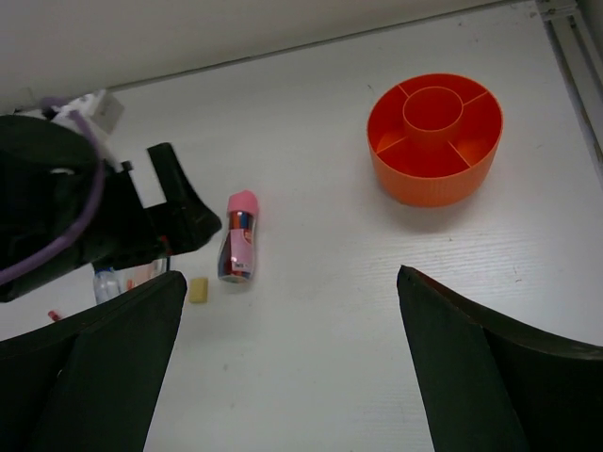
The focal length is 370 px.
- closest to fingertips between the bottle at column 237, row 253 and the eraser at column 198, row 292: The bottle.
